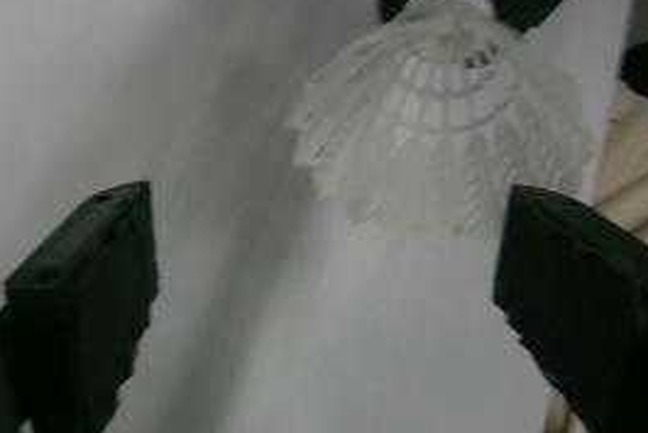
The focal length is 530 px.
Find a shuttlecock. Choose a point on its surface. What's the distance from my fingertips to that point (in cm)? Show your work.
Where the fingertips would meet: pixel (324, 236), depth ≈ 11.4 cm
Shuttlecock: pixel (436, 121), depth ≈ 13.9 cm
Ahead = object depth − fingertip depth = 13.9 − 11.4 = 2.5 cm
Right of the fingertips ≈ 3.2 cm
Down from the fingertips ≈ -2.8 cm
Total distance = √(ahead² + right² + down²) = √(2.5² + 3.2² + (-2.8)²) = 4.9 cm
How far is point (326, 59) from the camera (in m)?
0.236
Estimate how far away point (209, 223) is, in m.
0.211
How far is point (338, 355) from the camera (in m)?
0.206
